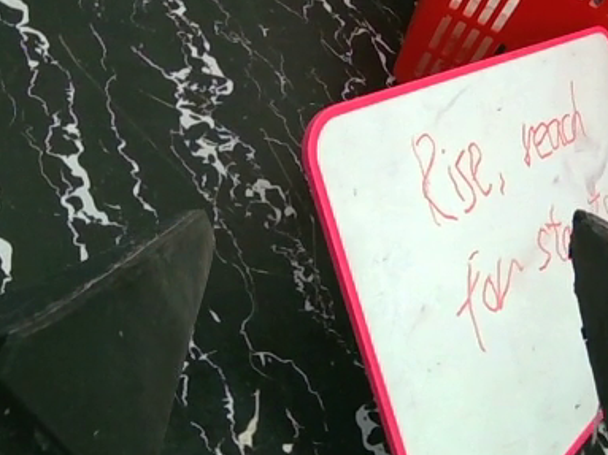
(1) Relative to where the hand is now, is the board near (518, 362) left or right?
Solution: Right, that's it.
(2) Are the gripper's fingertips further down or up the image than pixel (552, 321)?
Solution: The gripper's fingertips are further up in the image.
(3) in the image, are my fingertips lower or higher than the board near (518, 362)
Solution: The fingertips are higher in the image.
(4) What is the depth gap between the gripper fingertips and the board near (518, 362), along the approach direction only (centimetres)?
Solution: Roughly 6.9 centimetres ahead of the tips.
